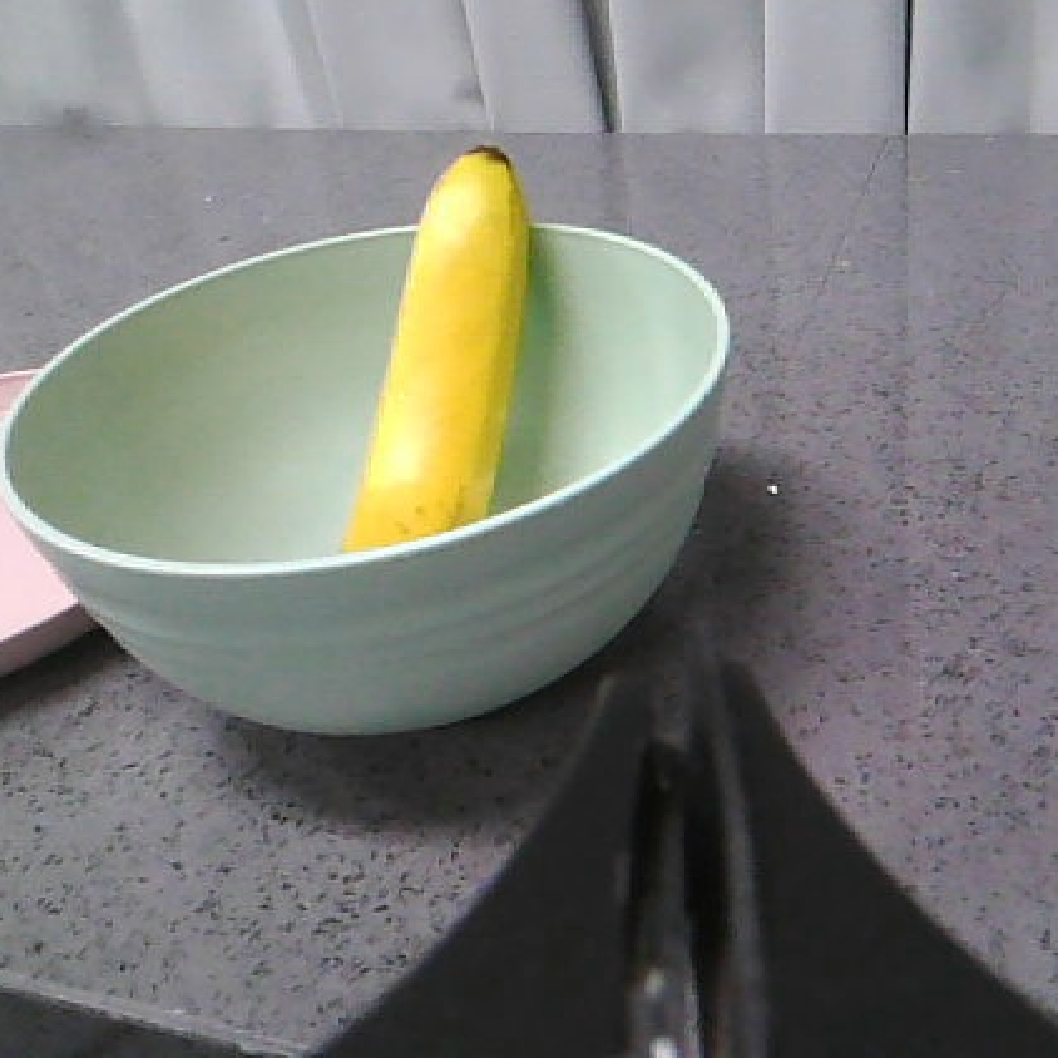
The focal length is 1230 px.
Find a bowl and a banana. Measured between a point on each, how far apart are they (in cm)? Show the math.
Bowl: at (181, 457), depth ≈ 39.4 cm
Banana: at (427, 482), depth ≈ 36.8 cm
Difference in the image plane ≈ 8.3 cm
Depth difference = 39.4 − 36.8 = 2.6 cm
Distance = √(difference in the image plane² + depth difference²) = √(8.3² + 2.6²) = 8.7 cm
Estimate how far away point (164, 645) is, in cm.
29.0
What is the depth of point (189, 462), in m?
0.395
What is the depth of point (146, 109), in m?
0.920
